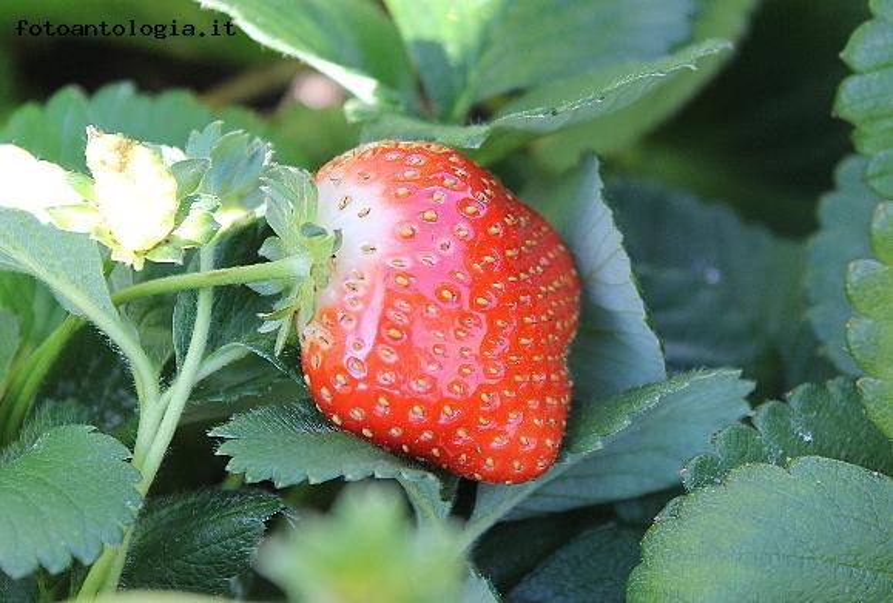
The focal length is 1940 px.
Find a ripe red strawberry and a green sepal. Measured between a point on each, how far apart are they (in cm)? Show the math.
Ripe red strawberry: pixel (443, 315), depth ≈ 20.2 cm
Green sepal: pixel (293, 242), depth ≈ 20.2 cm
Offset in the image plane ≈ 1.7 cm
Depth offset = 20.2 - 20.2 = 0.0 cm
Total distance = sqrt(offset in the image plane^2 + depth offset^2) = sqrt(1.7^2 + 0.0^2) = 1.7 cm
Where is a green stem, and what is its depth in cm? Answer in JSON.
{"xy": [173, 407], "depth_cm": 20.2}
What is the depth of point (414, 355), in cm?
20.1
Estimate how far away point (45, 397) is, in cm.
22.9
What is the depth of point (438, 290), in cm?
20.2
